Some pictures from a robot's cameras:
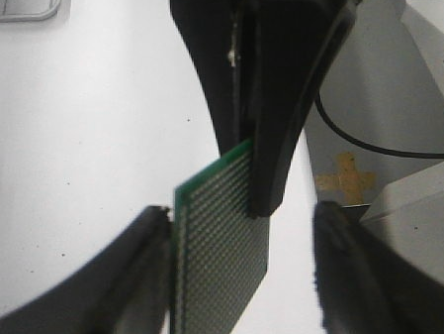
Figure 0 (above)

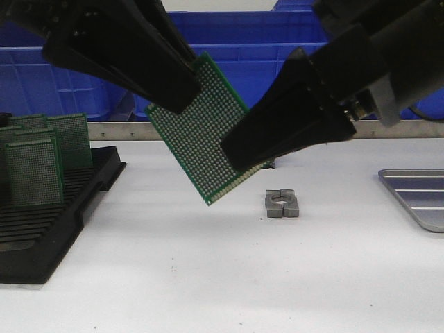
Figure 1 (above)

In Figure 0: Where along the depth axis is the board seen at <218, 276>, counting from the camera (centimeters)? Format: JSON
{"estimate_cm": 13.9}

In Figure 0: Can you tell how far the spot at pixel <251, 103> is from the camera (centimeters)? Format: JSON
{"estimate_cm": 14.6}

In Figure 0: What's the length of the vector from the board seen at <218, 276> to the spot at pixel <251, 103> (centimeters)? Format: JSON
{"estimate_cm": 5.1}

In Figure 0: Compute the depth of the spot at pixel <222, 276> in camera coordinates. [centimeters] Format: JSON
{"estimate_cm": 14.1}

